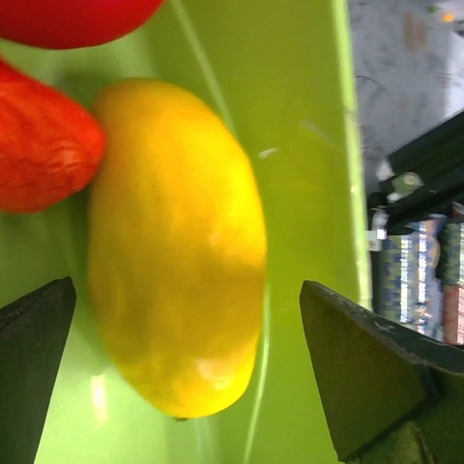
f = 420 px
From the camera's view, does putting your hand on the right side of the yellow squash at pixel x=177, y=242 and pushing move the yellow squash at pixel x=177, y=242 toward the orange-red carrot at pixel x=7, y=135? yes
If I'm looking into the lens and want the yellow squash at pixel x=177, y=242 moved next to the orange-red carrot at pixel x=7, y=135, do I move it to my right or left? right
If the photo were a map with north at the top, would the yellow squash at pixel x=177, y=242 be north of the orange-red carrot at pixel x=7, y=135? no
